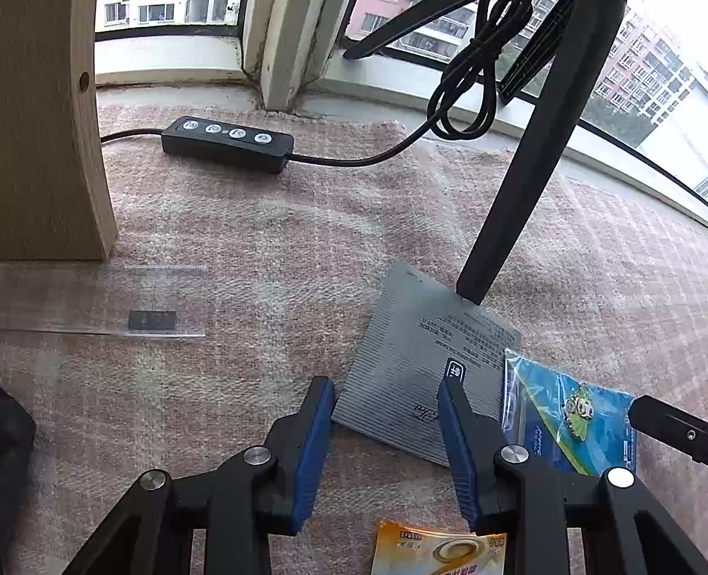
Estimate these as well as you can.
Query: I'm trying to tell which is farther from the camera, the grey sachet at pixel <430, 363> or the surface at <630, 56>. Answer in a sentence.
Result: In this photo, of the grey sachet at pixel <430, 363> and the surface at <630, 56>, the more distant one is the surface at <630, 56>.
Query: does the surface at <502, 548> sit closer to the lens than the surface at <137, 236> does
Write 1 for yes and 0 for no.
Result: 1
Query: Depth reading at the tripod leg at pixel <517, 200>? Report lengths in cm. Answer in a sentence.
Result: The estimated depth of the tripod leg at pixel <517, 200> from the camera is 12.9 cm.
Query: Work out how far the surface at <153, 33> is from the camera's viewpoint. Report lengths in cm. Answer in a sentence.
Result: Measured from the camera, the surface at <153, 33> is 17.1 cm away.
Query: how far is it the grey sachet at pixel <430, 363> to the tripod leg at pixel <517, 200>
Report lengths in cm. Answer in a sentence.
Result: The Euclidean distance from the grey sachet at pixel <430, 363> to the tripod leg at pixel <517, 200> measures 7.5 cm.
